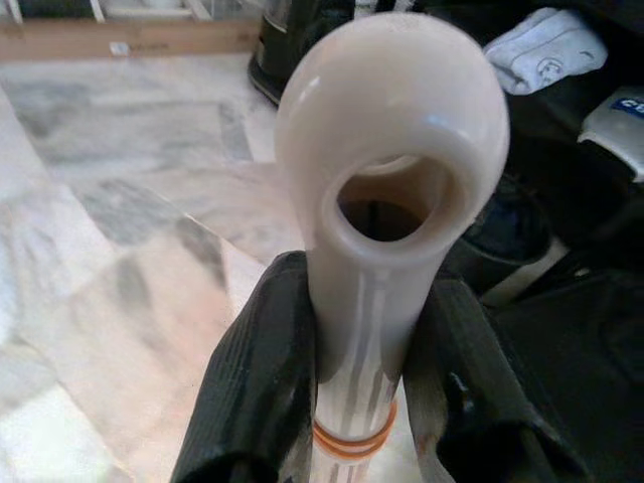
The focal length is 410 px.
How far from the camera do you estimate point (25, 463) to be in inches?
24.68

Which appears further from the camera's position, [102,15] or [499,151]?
[102,15]

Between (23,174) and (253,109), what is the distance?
63.3 cm

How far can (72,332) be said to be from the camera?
2.489 ft

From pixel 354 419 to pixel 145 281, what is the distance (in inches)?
33.31

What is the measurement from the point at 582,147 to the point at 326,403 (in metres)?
0.850

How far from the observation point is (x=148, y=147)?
106.7 cm

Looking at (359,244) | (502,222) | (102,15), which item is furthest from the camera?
(102,15)

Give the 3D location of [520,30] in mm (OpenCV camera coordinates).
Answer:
(398, -426, 824)

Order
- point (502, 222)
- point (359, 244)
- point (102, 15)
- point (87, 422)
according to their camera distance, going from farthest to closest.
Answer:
1. point (102, 15)
2. point (502, 222)
3. point (87, 422)
4. point (359, 244)

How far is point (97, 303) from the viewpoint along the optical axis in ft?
2.626

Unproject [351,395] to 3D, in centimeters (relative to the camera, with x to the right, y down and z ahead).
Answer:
(0.6, 3.3, 8.6)

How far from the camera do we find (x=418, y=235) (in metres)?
0.061

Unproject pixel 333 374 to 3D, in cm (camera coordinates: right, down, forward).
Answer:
(0.2, 2.7, 8.1)

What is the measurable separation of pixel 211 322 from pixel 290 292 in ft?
2.647

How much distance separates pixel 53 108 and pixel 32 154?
0.179m

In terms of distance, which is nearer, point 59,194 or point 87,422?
point 87,422

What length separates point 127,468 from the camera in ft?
2.141

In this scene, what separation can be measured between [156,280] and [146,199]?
22.3 centimetres

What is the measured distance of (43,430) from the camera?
25.87 inches

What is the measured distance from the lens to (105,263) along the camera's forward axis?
85.2cm

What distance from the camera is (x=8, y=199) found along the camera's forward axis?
88.3 centimetres

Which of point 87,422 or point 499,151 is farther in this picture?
point 87,422
